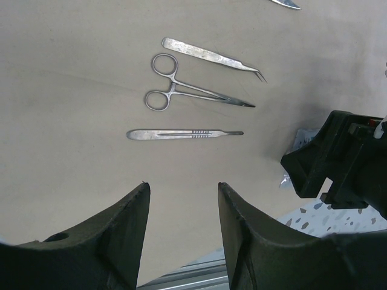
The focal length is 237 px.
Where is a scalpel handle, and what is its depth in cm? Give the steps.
Pixel: (182, 134)
Endpoints: (126, 135), (242, 135)
Span in the image = 242 - 126 = 116 px
True span ≈ 13.6 cm
Distance from the camera = focal length · true span / span in the image = 237 · 13.6 / 116 = 27.8 cm
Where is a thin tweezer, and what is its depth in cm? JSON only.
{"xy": [212, 58], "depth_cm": 24.1}
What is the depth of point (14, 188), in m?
0.233
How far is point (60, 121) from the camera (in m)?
0.222
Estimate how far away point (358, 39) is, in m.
0.286
